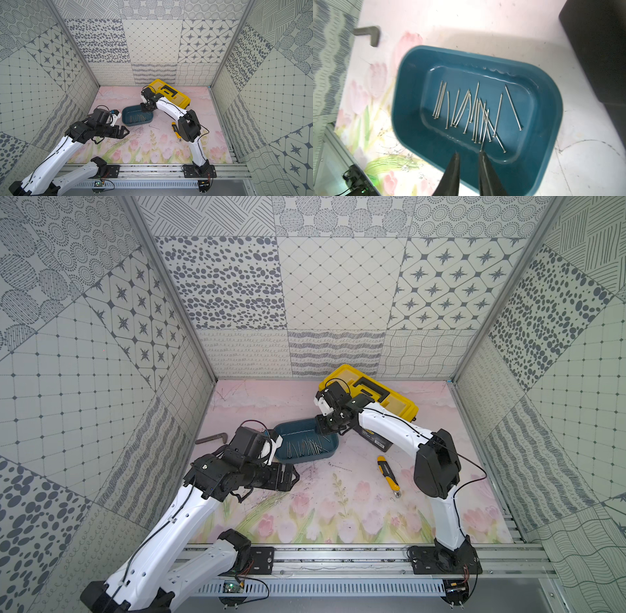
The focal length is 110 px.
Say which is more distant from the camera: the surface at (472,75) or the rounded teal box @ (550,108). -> The surface at (472,75)
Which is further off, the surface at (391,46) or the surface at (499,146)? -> The surface at (391,46)
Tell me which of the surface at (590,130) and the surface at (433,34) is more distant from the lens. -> The surface at (433,34)
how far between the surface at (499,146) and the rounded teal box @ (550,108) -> 4.1 inches
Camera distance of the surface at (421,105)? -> 9.8 inches
